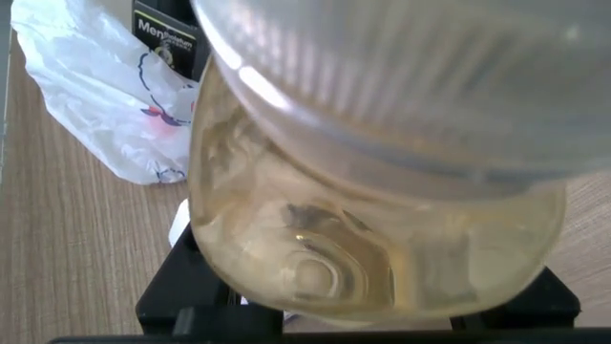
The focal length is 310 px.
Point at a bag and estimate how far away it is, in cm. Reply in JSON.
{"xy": [95, 86], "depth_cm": 22.2}
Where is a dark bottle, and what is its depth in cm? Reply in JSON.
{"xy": [168, 38], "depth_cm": 24.3}
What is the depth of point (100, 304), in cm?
18.9
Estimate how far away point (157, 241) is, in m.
0.225
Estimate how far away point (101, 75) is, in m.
0.221
